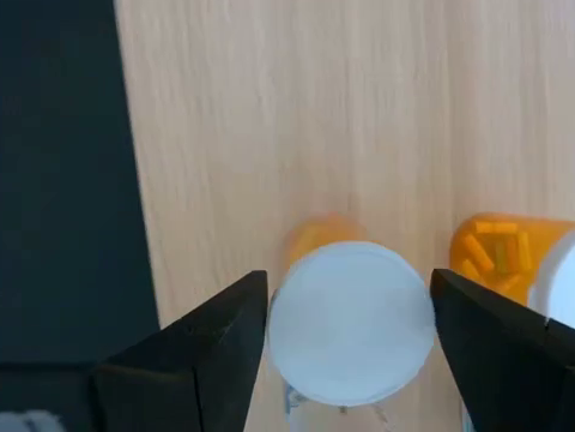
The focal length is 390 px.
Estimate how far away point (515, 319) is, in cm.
7.4
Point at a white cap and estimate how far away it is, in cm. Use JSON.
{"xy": [350, 328], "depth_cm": 10.0}
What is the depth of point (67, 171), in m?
0.193
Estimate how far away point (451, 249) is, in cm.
17.4
